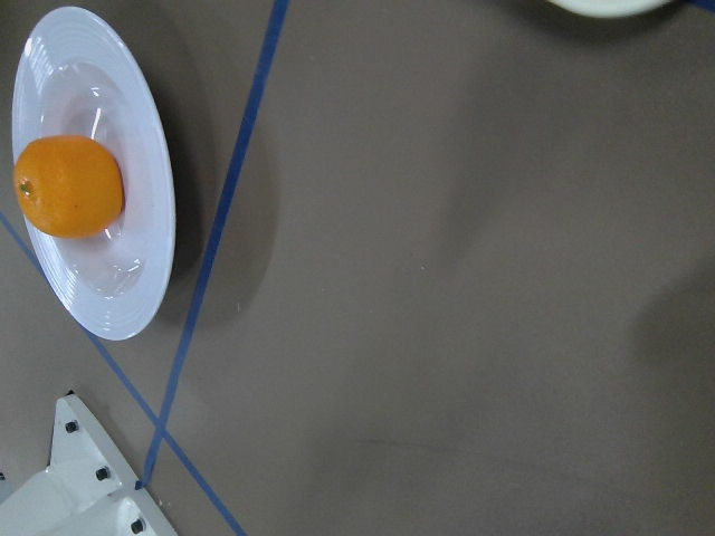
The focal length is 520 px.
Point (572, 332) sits 20 cm from the camera.
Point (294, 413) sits 32 cm from the camera.
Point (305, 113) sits 27 cm from the camera.
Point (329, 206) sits 27 cm from the camera.
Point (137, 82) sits 29 cm from the camera.
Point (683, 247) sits 17 cm from the camera.
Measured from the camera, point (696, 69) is 16 cm away.
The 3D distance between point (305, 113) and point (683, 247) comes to 18 cm.
